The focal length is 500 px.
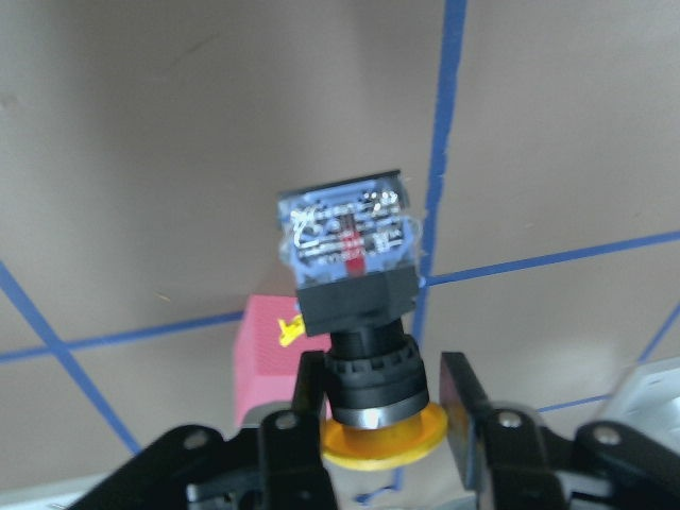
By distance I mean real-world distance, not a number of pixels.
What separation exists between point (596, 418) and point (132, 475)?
0.729 m

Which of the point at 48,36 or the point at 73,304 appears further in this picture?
the point at 73,304

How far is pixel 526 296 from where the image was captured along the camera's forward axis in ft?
1.402

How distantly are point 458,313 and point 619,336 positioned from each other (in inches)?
8.33

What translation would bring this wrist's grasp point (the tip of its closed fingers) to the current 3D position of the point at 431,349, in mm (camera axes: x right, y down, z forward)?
(67, 52, 310)

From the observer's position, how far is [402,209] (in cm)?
13.2

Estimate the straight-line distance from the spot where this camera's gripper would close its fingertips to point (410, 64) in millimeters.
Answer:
155

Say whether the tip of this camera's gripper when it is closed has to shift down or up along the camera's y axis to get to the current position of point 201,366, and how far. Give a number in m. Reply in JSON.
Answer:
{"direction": "down", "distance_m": 0.057}

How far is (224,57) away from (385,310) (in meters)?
0.153

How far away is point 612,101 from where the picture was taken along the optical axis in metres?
0.279

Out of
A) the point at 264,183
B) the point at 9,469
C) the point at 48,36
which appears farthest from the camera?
the point at 9,469

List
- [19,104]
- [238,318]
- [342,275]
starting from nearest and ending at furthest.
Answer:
[342,275] < [19,104] < [238,318]

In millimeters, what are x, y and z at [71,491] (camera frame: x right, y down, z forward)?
(-309, 266, 552)

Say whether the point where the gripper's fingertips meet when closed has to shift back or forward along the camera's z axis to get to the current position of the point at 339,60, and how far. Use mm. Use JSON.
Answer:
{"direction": "forward", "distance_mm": 75}

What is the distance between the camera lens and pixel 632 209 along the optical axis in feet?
1.176

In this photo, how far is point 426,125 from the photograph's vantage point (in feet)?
0.889

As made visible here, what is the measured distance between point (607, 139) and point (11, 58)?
1.031 ft

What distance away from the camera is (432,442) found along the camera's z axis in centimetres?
13.2

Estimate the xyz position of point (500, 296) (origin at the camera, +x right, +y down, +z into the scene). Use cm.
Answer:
(12.8, 3.7, 41.9)

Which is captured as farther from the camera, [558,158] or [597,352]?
[597,352]

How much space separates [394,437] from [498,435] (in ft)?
0.126

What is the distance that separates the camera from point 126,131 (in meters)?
0.244

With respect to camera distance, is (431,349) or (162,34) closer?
(162,34)

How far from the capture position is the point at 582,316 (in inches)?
18.57

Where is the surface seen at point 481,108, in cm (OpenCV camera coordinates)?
(7.2, -7.8, 26.9)

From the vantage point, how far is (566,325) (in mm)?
479

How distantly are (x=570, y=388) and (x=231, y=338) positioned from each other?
0.430 m
